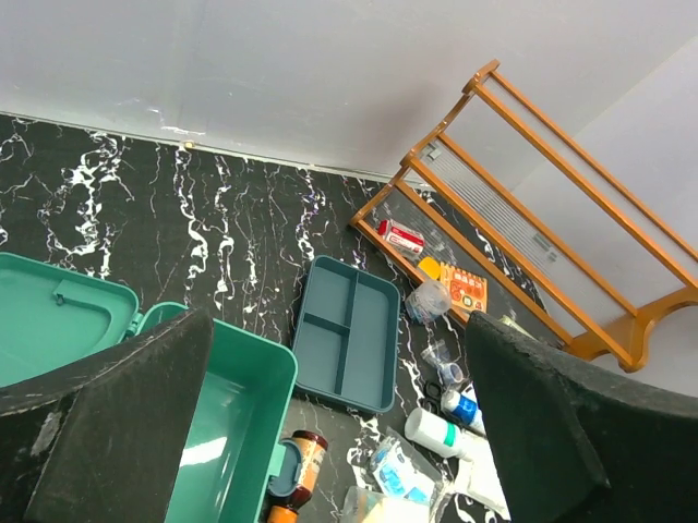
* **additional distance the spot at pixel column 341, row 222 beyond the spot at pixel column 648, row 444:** 27.5 inches.
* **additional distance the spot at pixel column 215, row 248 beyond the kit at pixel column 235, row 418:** 4.4 inches.
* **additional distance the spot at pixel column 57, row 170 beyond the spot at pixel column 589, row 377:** 18.8 inches.
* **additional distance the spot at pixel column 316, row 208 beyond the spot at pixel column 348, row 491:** 9.1 inches.
